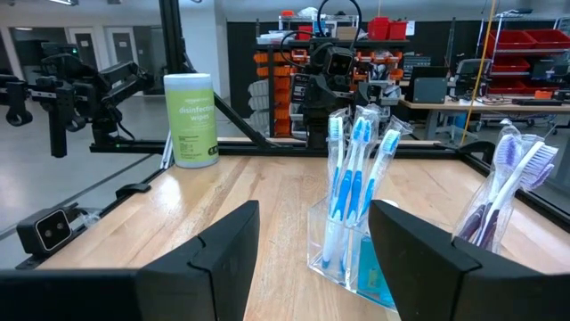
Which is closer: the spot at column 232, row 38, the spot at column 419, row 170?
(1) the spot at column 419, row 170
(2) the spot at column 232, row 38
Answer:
(1)
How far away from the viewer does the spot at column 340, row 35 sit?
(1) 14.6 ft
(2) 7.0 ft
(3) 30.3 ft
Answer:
(2)
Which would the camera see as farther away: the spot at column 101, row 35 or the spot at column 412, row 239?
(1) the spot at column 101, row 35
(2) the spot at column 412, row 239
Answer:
(1)
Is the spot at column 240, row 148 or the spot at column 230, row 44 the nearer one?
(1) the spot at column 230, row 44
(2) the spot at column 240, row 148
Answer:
(2)
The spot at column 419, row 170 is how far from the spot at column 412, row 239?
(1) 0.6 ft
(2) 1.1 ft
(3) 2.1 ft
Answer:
(3)
